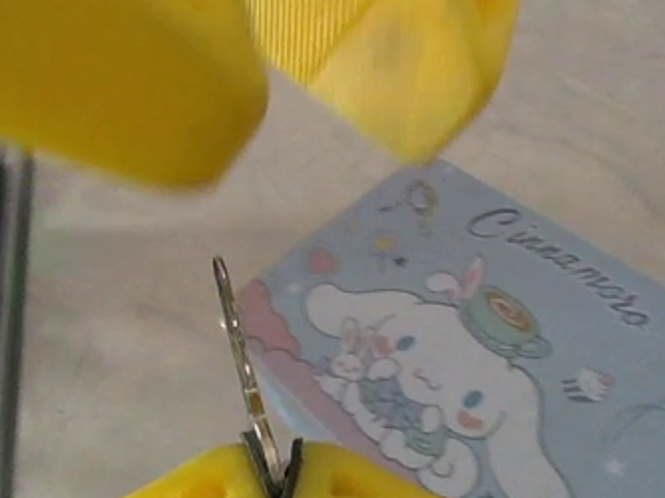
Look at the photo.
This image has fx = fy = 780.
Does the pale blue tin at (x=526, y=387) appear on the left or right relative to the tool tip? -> right
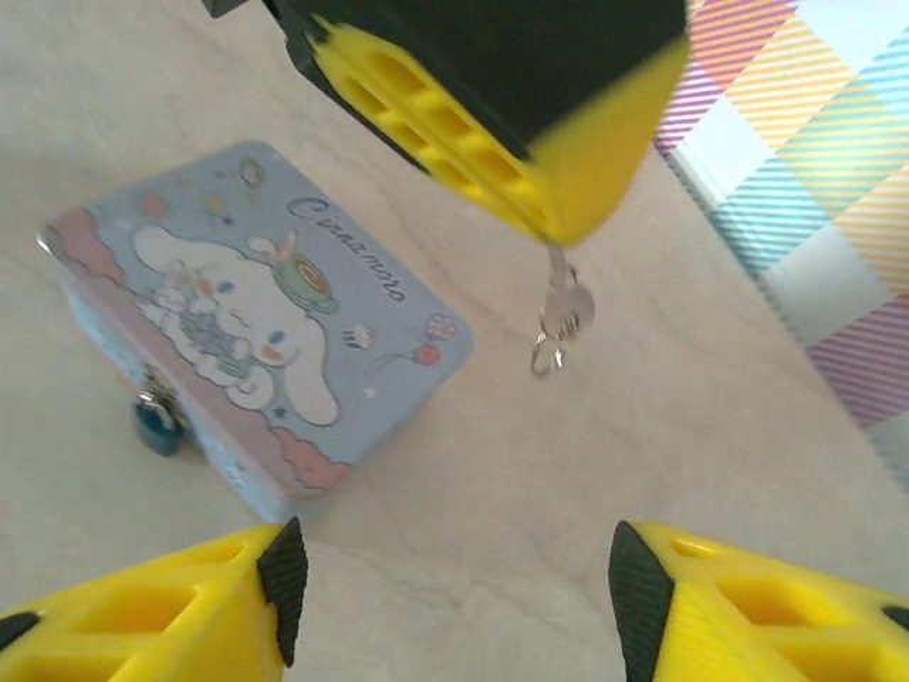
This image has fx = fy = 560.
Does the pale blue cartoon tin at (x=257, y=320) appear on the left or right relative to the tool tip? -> left
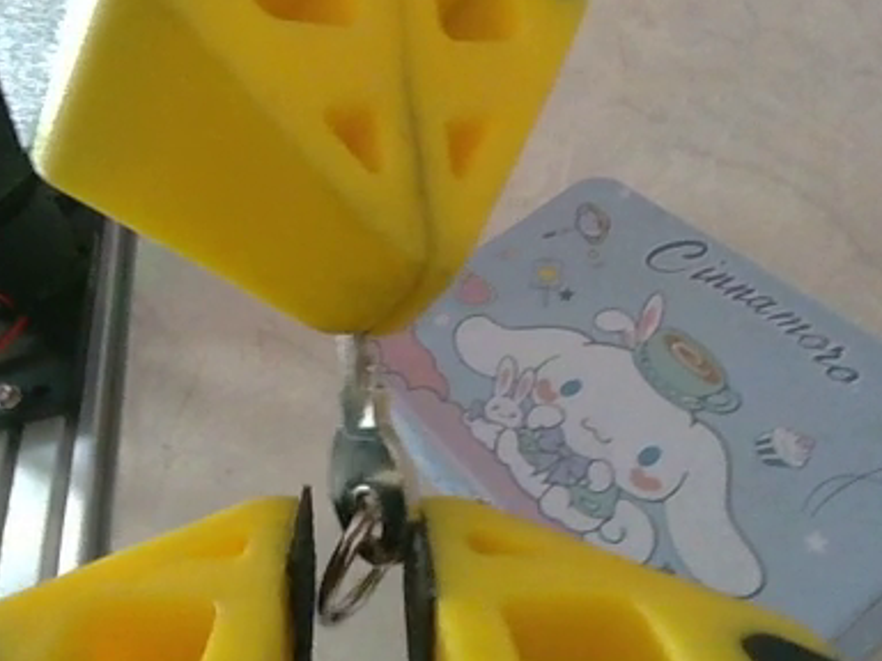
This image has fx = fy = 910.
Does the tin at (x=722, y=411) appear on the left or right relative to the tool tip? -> right
